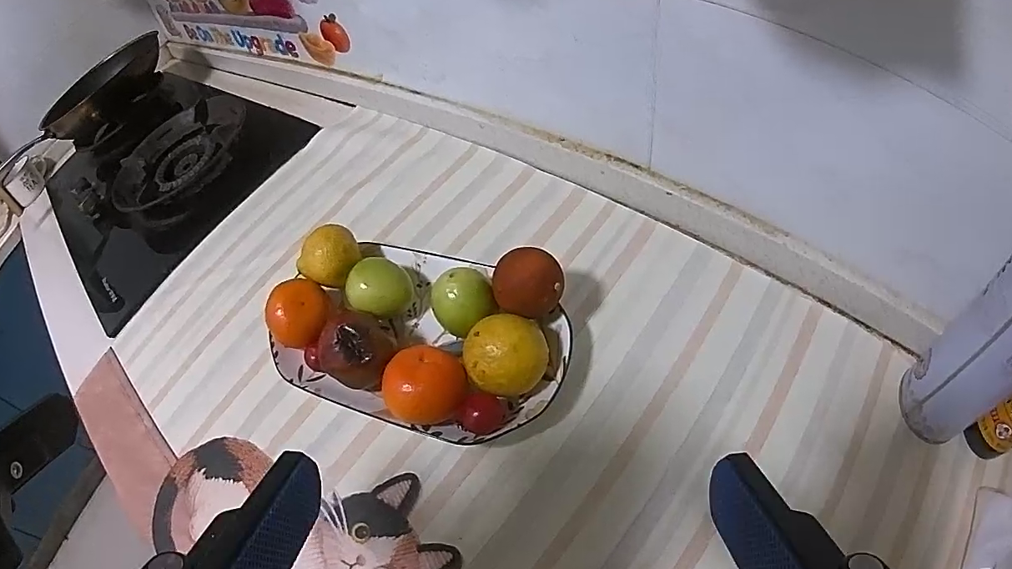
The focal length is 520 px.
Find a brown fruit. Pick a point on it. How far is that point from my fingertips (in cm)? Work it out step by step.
Where the fingertips would meet: at (516, 457), depth ≈ 12.9 cm
Brown fruit: at (527, 277), depth ≈ 37.9 cm
Forward = object depth - fingertip depth = 37.9 - 12.9 = 25.0 cm
Right of the fingertips ≈ 1.0 cm
Down from the fingertips ≈ -6.4 cm
Straight-line distance = √(forward² + right² + down²) = √(25.0² + 1.0² + (-6.4)²) = 25.8 cm
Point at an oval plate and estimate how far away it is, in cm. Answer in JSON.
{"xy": [416, 325], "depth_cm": 44.9}
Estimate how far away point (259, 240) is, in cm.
54.7
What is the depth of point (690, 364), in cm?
40.5
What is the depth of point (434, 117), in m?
0.584
